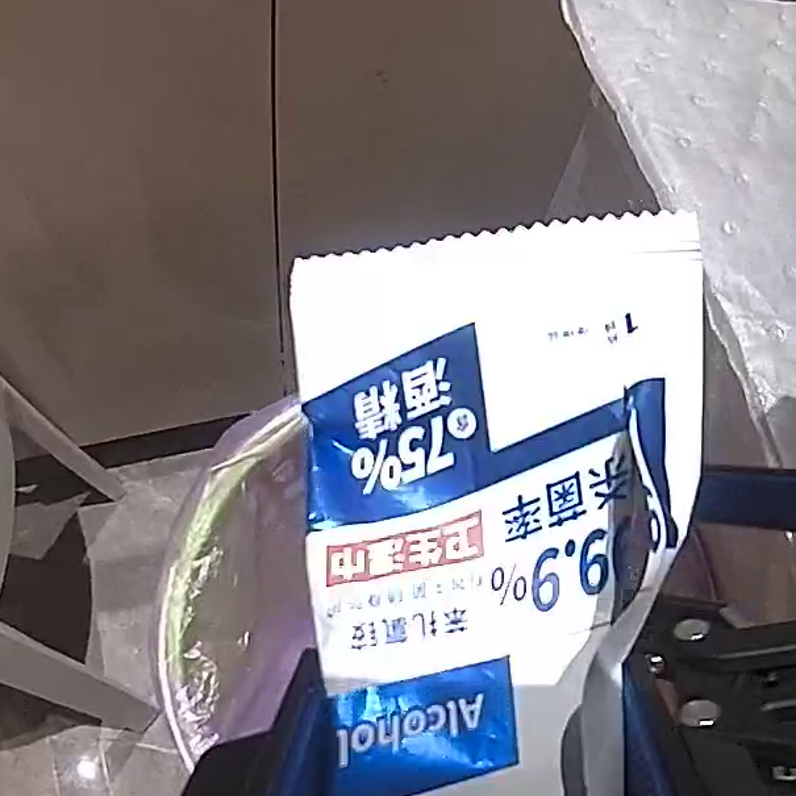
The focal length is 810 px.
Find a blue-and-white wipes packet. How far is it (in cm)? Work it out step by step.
Location: (501, 395)
Edge pixels: (311, 587), (663, 577)
Size in the image = sqrt((663 - 311)^2 + (587 - 577)^2) = 352 px
Real size ≈ 4.9 cm
Depth = focal length * real size / size in the image = 810 * 4.9 / 352 = 11.3 cm
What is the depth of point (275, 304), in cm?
66.8
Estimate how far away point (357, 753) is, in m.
0.104
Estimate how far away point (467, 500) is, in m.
0.110
